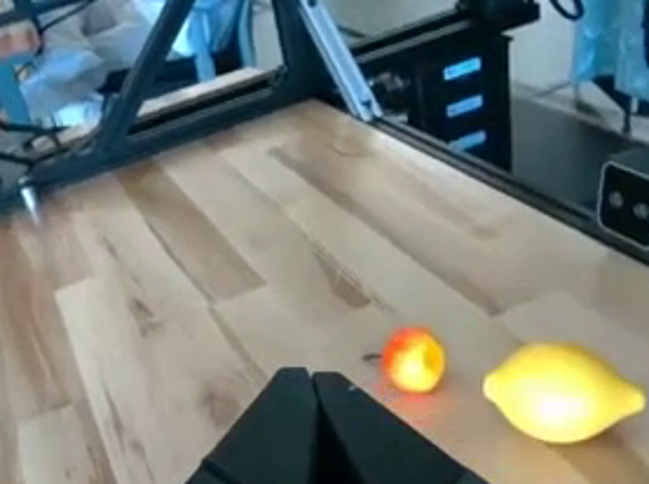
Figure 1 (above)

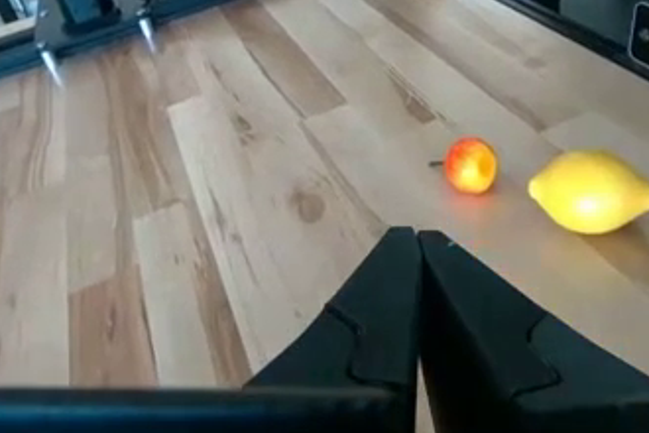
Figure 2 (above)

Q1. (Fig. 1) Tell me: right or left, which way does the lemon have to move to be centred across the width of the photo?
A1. left

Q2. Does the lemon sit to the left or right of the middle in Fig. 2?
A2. right

